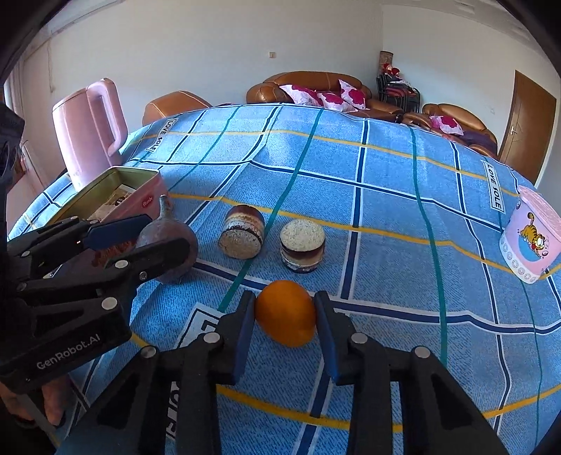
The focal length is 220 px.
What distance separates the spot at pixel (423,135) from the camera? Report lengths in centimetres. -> ~25.5 cm
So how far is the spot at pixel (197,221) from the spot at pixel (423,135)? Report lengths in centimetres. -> ~34.1 cm
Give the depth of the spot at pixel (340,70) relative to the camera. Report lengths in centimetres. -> ~244.2 cm
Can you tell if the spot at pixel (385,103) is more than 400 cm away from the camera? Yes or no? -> No
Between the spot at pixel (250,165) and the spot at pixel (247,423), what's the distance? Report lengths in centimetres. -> ~26.4 cm
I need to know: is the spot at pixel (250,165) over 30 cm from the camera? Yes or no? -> No
